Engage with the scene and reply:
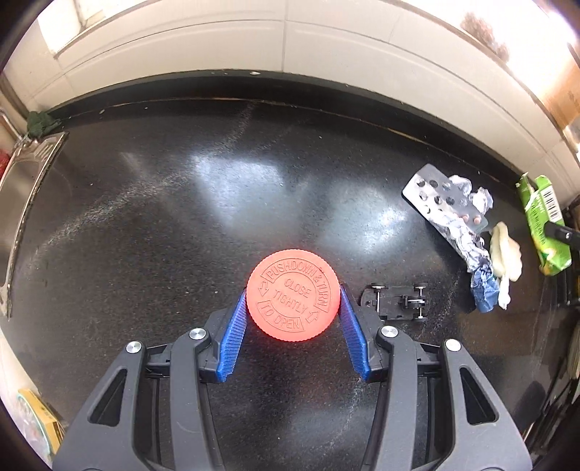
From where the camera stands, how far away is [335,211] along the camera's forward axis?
251 millimetres

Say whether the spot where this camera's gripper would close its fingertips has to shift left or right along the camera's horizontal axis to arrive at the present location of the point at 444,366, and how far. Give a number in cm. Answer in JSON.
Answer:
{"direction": "right", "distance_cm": 5.2}

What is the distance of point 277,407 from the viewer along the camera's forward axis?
0.18 meters

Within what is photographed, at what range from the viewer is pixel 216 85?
26.8 cm

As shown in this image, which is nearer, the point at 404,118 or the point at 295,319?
the point at 295,319

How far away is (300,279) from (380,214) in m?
0.18

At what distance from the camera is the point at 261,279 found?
112mm

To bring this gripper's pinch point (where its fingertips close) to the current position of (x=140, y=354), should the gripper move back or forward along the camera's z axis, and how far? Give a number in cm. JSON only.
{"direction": "back", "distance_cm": 7.2}

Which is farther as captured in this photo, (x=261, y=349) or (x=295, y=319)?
(x=261, y=349)

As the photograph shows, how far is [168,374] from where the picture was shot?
0.06 m

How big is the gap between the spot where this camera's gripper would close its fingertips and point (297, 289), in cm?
2.5

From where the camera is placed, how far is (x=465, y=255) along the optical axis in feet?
0.77

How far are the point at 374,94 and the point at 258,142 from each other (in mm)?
183

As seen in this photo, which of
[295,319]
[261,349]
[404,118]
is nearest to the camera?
[295,319]

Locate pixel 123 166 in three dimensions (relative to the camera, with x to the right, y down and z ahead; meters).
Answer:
(-0.251, -0.105, 0.252)

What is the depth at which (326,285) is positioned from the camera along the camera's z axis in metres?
0.11

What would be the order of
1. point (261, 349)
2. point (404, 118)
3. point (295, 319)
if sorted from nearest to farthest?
1. point (295, 319)
2. point (261, 349)
3. point (404, 118)

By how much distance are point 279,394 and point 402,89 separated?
419 mm

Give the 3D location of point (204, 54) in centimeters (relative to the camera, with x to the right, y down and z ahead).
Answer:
(-13.2, -27.6, 23.5)

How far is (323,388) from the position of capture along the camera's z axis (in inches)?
7.47

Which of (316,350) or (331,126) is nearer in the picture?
(316,350)

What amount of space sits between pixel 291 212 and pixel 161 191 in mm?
169

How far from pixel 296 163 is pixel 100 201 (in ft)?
0.94

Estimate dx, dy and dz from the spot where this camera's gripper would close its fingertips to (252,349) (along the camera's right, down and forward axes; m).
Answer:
(-0.038, 0.078, 0.069)

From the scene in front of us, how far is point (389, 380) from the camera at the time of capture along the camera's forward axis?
5.2 cm

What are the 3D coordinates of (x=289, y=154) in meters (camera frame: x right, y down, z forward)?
(-0.002, -0.106, 0.273)

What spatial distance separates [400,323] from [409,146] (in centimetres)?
25.5
